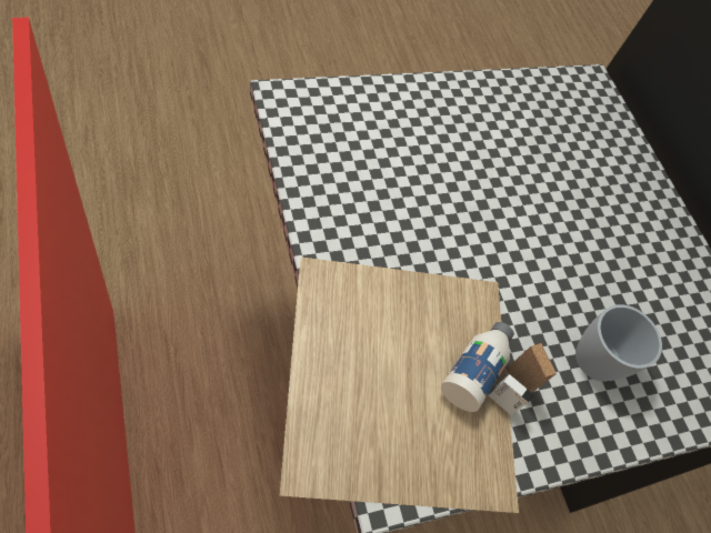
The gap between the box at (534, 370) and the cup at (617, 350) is 3.1 inches.
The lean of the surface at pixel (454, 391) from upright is 0 degrees.
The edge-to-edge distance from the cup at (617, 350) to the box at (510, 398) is 4.4 inches.
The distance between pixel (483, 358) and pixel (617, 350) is 9.2 inches.
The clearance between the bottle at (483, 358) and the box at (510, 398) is 0.2 inches.
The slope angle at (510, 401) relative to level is 90 degrees.
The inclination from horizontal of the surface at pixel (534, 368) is 89 degrees.
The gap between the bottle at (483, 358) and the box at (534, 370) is 0.3 inches.
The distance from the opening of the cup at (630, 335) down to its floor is 3.1 inches.
